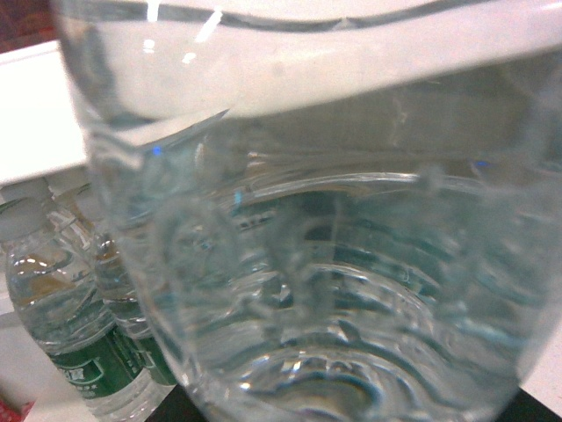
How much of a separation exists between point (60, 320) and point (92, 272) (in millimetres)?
38

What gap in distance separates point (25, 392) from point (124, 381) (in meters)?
0.50

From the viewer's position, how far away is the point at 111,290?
0.24 metres

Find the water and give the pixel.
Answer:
[334,263]

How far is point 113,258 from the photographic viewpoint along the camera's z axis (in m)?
0.24

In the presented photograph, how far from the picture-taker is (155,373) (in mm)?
271

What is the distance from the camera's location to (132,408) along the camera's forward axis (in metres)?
0.29

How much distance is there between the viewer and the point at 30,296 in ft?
0.78

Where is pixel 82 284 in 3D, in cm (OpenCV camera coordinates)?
(-14.5, 4.7, 24.7)

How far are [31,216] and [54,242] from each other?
0.02m

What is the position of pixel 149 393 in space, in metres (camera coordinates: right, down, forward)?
(-0.119, 0.151, 0.301)

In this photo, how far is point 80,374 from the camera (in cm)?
26.5

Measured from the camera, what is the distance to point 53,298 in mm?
240

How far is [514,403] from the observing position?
0.07m

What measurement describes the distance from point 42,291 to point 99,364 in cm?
7.1
